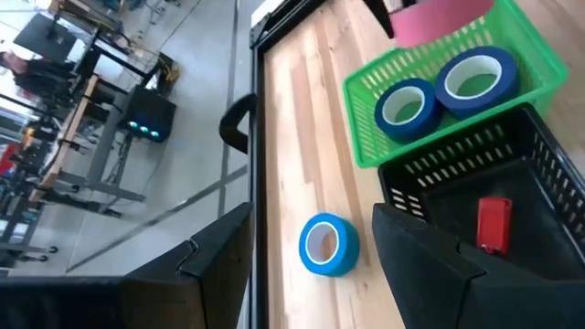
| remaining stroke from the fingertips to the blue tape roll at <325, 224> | 6.7 in. |
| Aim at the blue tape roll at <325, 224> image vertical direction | Down. |
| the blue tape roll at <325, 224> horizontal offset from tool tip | 0.8 in to the right. |
